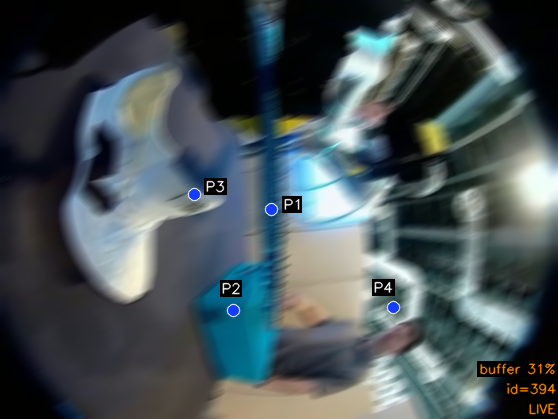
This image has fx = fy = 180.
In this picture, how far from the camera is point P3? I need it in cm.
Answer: Point P3 sits about 13.2 cm away.
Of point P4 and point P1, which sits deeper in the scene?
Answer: Point P4 lies farther out.
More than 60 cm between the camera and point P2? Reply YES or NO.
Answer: NO
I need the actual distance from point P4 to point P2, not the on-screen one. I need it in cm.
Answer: approx 613.3 cm
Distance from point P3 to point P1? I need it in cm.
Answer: About 7.7 cm apart.
